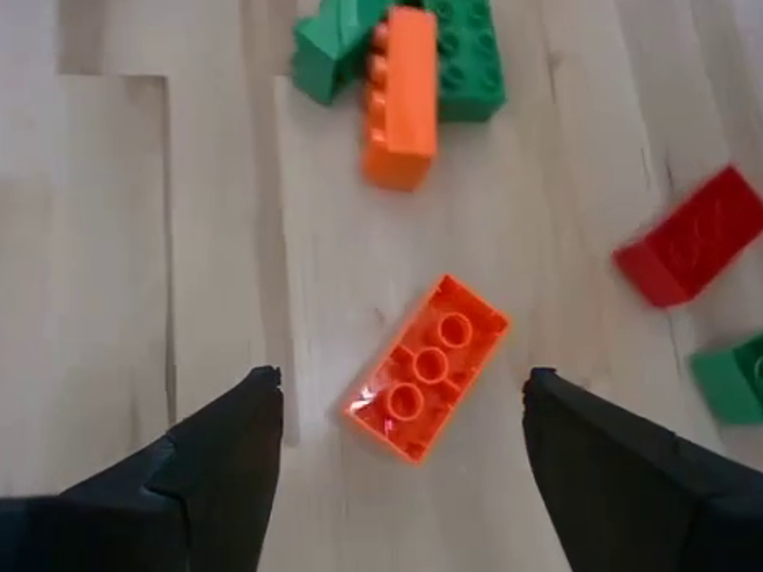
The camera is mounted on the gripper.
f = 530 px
[request] To get the small green block at (754, 374) more centred, should the arm rotate the camera a bit left?
[reply] No
[request] Measured horizontally, which side edge of the photo is a longer distance from the small green block at (754, 374): right or left?
[reply] Left
[request] Would a coin placed midway between the orange block at (426, 367) and the red block at (693, 237) be on the left of the red block at (693, 237) in the photo?
[reply] Yes
[request] If the red block at (693, 237)'s image x-coordinate (increasing rightward) were mistakenly reported using the orange block at (426, 367)'s, would the value be too large or too small?
[reply] Too small
